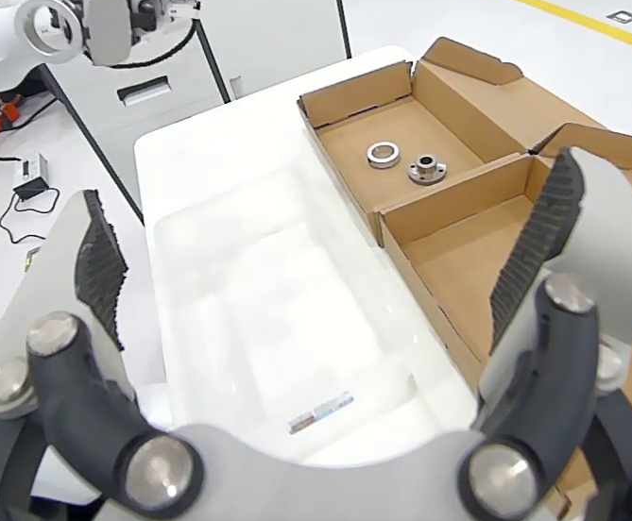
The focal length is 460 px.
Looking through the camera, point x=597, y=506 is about 7.5 cm away.
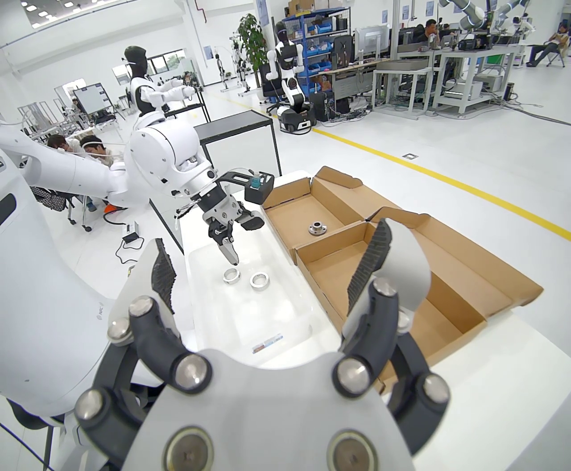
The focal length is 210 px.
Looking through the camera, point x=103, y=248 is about 202.5 cm away.
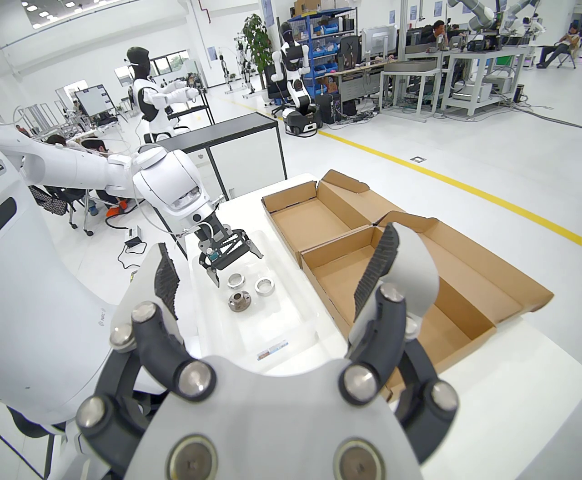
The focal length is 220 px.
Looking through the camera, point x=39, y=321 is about 29.0 cm away.
